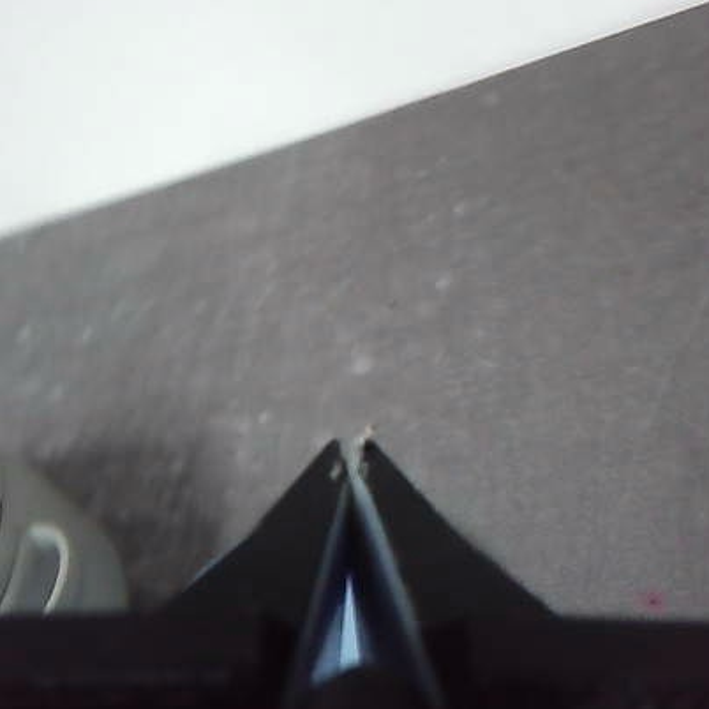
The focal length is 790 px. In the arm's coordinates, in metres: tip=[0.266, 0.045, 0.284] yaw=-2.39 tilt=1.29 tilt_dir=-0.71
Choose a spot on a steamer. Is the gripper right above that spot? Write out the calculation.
Steamer: at (39, 565)
Spot straight below the gripper: below the picture
Gap right in the picture ≈ -0.212 m
Gap up in the picture ≈ 0.130 m
Picture right, in the arm's axes = (cos(yaw), sin(yaw)) = (cos(-2.39), sin(-2.39)) = (-0.731, -0.683)
Picture up, in the arm's axes = (-sin(yaw), cos(yaw)) = (0.683, -0.731)
Move = gap right × picture right + gap up × picture up = -0.212 × (-0.731, -0.683) + 0.130 × (0.683, -0.731) = (0.244, 0.050) m
Goal = tip + move = (0.266, 0.045) + (0.244, 0.050) = (0.510, 0.095) m
Length of the move = √(0.244² + 0.050²) = 0.249 m
Lined up (within 0.02 m)? 0.249 ≥ 0.02, so no
